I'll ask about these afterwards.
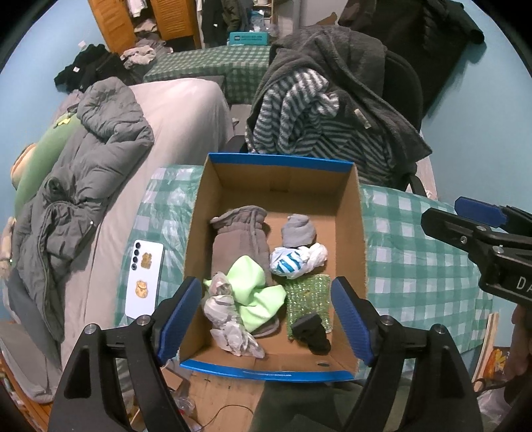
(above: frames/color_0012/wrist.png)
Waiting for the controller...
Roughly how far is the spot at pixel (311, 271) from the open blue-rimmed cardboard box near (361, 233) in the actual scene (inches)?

4.8

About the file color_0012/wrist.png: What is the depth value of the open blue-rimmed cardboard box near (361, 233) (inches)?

9.8

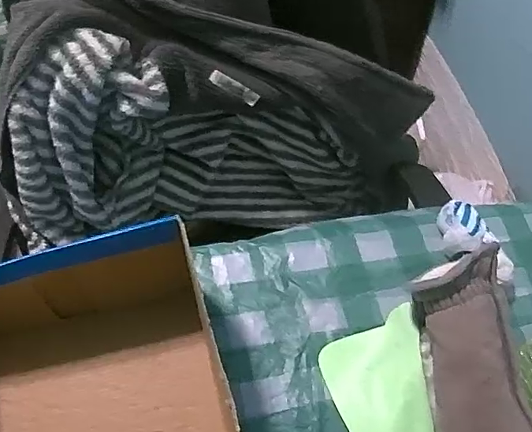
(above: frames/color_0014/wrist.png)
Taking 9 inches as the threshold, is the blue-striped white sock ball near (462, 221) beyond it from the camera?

Yes.

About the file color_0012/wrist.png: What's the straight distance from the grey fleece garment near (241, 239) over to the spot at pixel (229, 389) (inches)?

41.1

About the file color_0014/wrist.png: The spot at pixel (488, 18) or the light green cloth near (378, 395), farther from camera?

spot at pixel (488, 18)

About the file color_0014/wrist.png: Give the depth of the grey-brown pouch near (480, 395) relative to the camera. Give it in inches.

12.3

